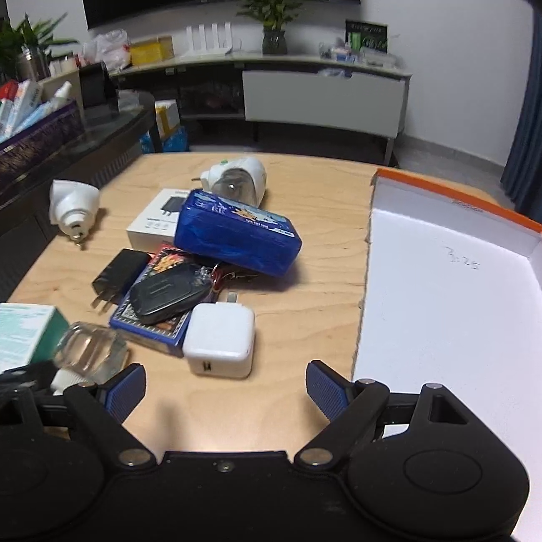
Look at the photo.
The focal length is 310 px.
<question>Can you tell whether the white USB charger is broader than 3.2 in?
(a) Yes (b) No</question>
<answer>(b) No</answer>
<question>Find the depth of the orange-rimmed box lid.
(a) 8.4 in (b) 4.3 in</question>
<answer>(a) 8.4 in</answer>
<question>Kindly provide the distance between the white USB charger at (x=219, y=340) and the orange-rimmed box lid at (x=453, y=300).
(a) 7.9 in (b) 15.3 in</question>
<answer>(a) 7.9 in</answer>
